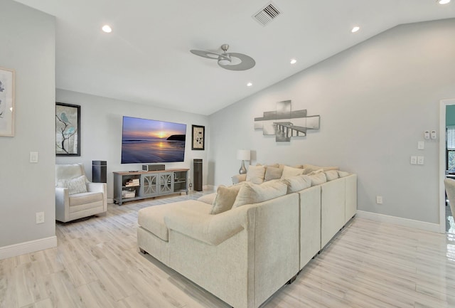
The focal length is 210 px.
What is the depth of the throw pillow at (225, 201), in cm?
184.8
